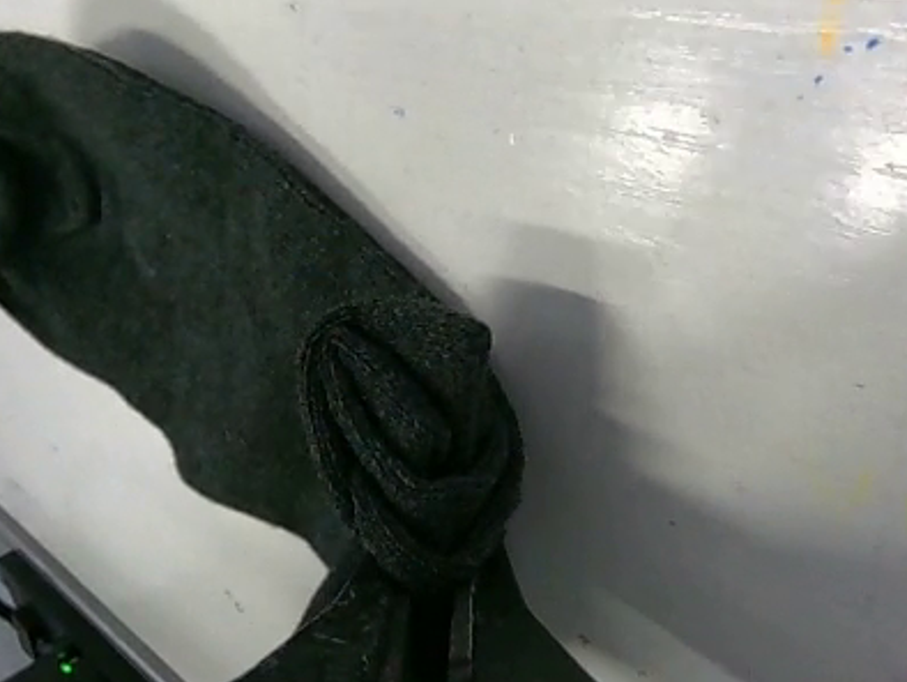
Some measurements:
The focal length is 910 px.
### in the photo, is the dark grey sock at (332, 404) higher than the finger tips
Yes.

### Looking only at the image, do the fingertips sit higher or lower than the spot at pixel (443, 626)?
Higher.

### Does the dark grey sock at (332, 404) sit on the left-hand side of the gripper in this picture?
Yes.

